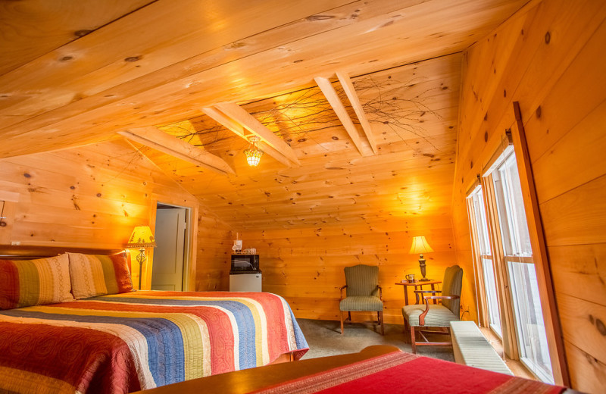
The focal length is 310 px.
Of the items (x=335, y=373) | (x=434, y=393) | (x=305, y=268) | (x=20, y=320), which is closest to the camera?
(x=434, y=393)

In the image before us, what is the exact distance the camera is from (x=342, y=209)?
4.75 metres

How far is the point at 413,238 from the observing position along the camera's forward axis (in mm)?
4246

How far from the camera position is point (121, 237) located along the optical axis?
387 centimetres

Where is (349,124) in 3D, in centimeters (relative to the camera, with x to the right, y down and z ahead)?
(44, -69, 295)

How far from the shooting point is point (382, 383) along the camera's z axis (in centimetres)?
60

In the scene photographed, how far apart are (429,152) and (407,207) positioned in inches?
46.6

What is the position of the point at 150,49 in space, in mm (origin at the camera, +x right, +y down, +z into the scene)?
(-526, -507, 1064)

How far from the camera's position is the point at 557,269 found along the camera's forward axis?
1.15 metres

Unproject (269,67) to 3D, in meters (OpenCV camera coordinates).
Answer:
(-0.16, -0.60, 1.45)

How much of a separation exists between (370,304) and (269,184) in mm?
2184

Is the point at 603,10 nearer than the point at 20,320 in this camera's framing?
Yes

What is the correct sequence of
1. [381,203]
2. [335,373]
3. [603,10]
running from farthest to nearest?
[381,203], [603,10], [335,373]

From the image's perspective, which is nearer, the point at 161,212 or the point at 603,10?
the point at 603,10

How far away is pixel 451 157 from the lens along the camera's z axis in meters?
3.58

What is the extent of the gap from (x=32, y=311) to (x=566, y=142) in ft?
10.0

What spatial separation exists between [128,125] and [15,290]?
1462 mm

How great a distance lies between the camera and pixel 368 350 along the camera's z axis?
85cm

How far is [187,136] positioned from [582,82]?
156 inches

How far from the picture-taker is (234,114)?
2738mm

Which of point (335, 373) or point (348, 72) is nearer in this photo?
point (335, 373)

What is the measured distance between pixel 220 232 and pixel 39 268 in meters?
3.23

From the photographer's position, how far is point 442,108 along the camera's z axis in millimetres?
3074
